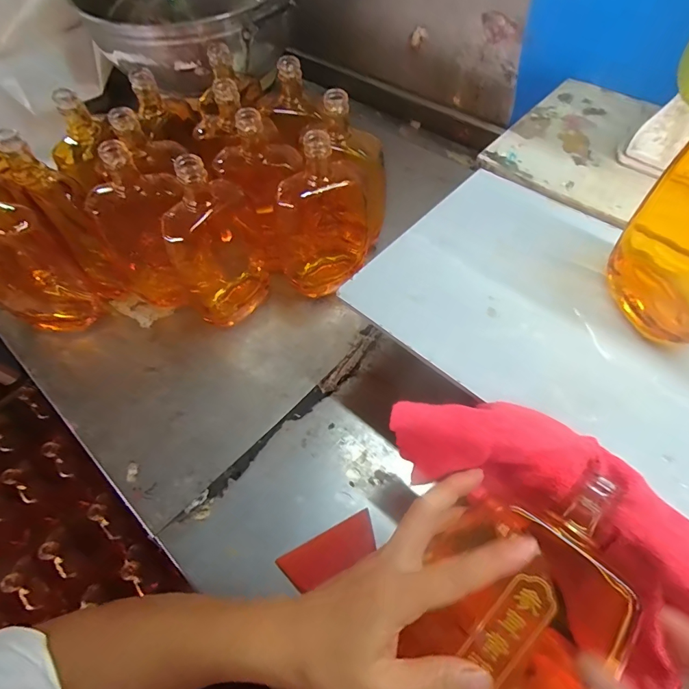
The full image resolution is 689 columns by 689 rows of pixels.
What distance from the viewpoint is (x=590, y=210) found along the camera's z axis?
39.7cm

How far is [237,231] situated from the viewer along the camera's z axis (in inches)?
19.20

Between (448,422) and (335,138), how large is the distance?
0.328 metres

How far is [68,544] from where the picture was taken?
70.8cm

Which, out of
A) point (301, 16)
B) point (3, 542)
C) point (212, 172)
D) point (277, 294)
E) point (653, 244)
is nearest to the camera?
point (653, 244)

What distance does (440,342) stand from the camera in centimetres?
41.1

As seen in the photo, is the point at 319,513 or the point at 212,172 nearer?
the point at 319,513

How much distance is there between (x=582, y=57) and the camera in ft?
1.640

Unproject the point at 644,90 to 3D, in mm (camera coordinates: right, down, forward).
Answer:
(359, -303, 478)

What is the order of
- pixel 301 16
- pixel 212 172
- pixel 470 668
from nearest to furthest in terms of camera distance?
pixel 470 668
pixel 212 172
pixel 301 16

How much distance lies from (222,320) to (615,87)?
56.9 cm

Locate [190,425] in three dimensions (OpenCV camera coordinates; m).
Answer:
(-0.169, 0.089, 0.437)

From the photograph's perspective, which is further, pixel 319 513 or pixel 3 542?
pixel 3 542

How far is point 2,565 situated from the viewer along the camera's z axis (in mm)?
828

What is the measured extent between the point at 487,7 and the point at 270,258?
1.465ft

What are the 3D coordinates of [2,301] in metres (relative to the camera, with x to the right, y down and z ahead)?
(-0.434, -0.055, 0.507)

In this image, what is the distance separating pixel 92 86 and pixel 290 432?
0.689 m

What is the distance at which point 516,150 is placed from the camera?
1.467 ft

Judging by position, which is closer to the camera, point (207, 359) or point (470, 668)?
point (470, 668)

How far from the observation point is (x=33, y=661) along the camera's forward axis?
25.6 cm

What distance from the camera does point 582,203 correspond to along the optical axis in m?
0.401

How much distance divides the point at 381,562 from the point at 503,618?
0.075 meters

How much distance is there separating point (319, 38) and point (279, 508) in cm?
80.7
